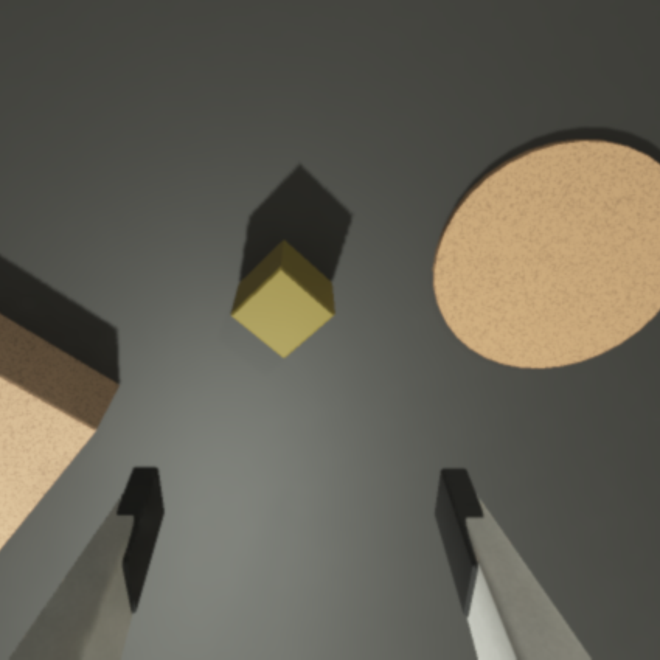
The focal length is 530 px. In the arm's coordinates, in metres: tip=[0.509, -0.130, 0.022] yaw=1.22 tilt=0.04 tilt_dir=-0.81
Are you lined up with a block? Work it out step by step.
Block: pixel (283, 300)
Where the gripper would land: (302, 300)
Offset right in the image ≈ -0.007 m
Offset up in the image ≈ 0.001 m
Image right, in the arm's axes = (cos(yaw), sin(yaw)) = (cos(1.22), sin(1.22)) = (0.344, 0.939)
Image up, in the arm's axes = (-sin(yaw), cos(yaw)) = (-0.939, 0.344)
Move = offset right × image right + offset up × image up = -0.007 × (0.344, 0.939) + 0.001 × (-0.939, 0.344) = (-0.003, -0.006) m
Target = tip + move = (0.509, -0.130) + (-0.003, -0.006) = (0.506, -0.136) m
Distance to move = √((-0.003)² + (-0.006)²) = 0.007 m
Lined up (within 0.02 m)? 0.007 < 0.02, so yes
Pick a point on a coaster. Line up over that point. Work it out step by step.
Coaster: pixel (561, 253)
Where the gripper would land: (302, 300)
Offset right in the image ≈ 0.107 m
Offset up in the image ≈ 0.009 m
Image right, in the arm's axes = (cos(yaw), sin(yaw)) = (cos(1.22), sin(1.22)) = (0.344, 0.939)
Image up, in the arm's axes = (-sin(yaw), cos(yaw)) = (-0.939, 0.344)
Move = offset right × image right + offset up × image up = 0.107 × (0.344, 0.939) + 0.009 × (-0.939, 0.344) = (0.028, 0.104) m
Target = tip + move = (0.509, -0.130) + (0.028, 0.104) = (0.537, -0.026) m
Distance to move = √(0.028² + 0.104²) = 0.108 m
Lined up already (within 0.02 m)? 0.108 ≥ 0.02, so no
